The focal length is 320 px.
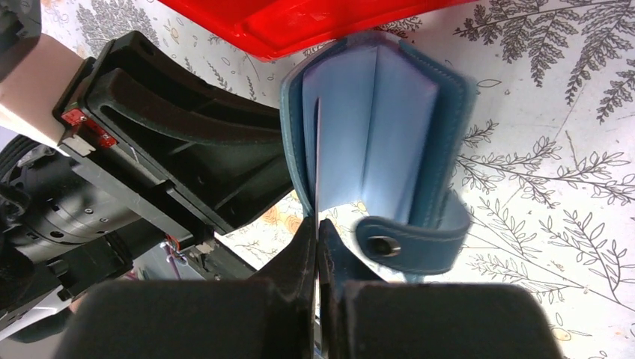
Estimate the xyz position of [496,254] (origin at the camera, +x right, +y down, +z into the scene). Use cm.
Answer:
(9.7, 4.0, 17.9)

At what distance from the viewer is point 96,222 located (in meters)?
0.170

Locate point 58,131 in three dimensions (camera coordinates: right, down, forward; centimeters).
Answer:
(-10.3, -2.0, 12.6)

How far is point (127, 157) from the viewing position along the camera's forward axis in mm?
142

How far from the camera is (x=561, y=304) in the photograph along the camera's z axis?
0.169 m

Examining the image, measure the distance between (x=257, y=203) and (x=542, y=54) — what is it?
0.154 meters

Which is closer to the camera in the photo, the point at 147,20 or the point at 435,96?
the point at 435,96

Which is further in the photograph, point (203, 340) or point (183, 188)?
point (183, 188)

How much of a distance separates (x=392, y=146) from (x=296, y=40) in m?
0.065

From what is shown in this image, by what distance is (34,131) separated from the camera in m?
0.120

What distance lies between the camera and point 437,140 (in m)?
0.121

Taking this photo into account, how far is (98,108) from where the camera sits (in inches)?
4.75

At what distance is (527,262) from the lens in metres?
0.169

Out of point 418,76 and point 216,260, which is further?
point 216,260

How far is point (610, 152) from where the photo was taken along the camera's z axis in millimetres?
126

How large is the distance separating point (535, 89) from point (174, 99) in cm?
16.5

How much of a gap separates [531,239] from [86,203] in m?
0.224

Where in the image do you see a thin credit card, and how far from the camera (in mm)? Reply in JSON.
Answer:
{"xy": [316, 149], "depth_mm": 137}
